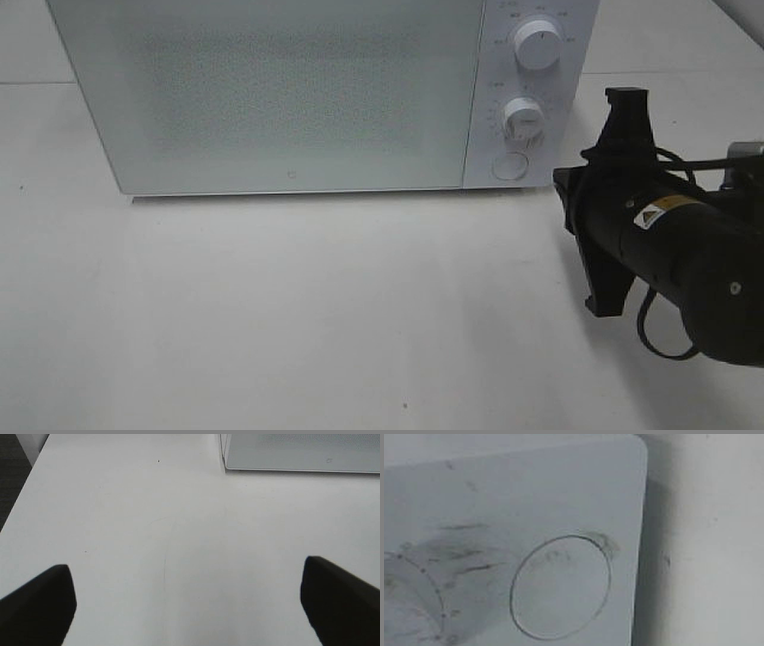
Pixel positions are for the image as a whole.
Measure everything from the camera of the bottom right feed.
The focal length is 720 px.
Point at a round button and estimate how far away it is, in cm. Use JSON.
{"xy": [559, 586], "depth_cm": 22.8}
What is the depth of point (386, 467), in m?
0.192
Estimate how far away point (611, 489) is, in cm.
22.4
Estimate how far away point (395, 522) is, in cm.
19.7
